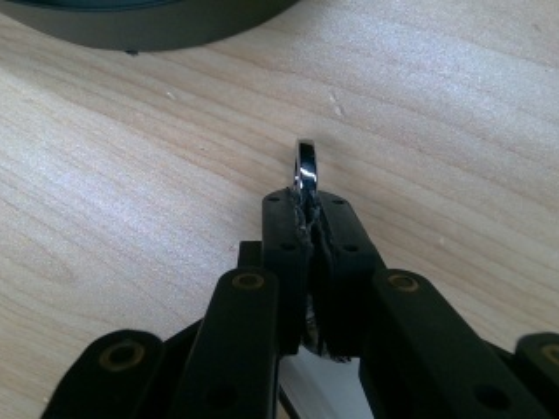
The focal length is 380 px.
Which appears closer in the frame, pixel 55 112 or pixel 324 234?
pixel 324 234

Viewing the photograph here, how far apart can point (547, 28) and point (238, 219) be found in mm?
98

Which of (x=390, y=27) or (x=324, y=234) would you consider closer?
(x=324, y=234)

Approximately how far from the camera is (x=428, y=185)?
0.354 feet

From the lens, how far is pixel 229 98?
0.105m

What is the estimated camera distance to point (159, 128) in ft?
0.348

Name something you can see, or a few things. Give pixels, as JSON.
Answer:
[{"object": "thin metal ring", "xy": [304, 164]}]

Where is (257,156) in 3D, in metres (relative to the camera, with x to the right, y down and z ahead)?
(-0.006, -0.015, 0.107)

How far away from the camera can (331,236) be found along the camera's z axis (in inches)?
3.09

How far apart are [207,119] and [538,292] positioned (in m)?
0.108

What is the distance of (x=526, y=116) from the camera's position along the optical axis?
0.105m

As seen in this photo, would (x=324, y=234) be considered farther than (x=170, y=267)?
No

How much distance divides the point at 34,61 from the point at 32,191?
0.119 feet

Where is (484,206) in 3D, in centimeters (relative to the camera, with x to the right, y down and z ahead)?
(5.8, -0.1, 10.9)

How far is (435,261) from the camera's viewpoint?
11.1 centimetres

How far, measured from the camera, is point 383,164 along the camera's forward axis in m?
0.107

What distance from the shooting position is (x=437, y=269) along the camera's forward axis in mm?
111

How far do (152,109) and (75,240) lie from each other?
0.045m
